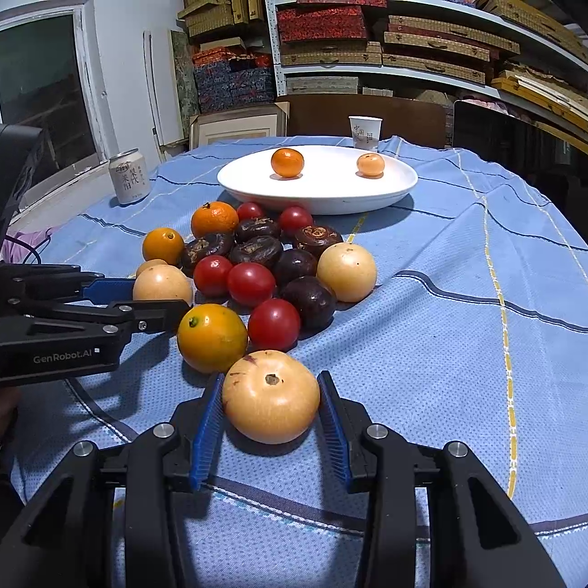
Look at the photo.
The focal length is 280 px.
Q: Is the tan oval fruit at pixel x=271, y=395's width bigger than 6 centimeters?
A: No.
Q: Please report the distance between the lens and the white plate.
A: About 33.1 centimeters.
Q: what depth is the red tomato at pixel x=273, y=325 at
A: About 14.3 centimeters.
